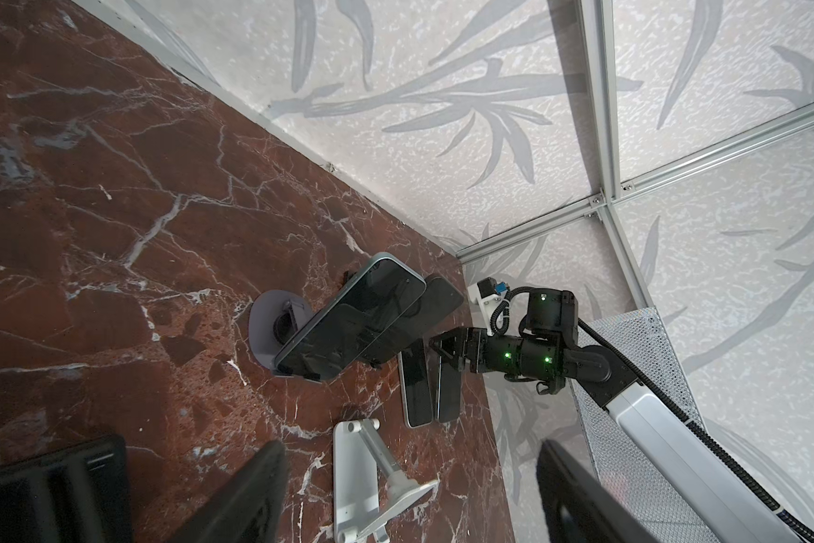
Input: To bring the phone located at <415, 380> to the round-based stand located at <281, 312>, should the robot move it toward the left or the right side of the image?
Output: left
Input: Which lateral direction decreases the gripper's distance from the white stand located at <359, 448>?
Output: left
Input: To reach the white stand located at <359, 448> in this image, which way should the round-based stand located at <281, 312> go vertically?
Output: down
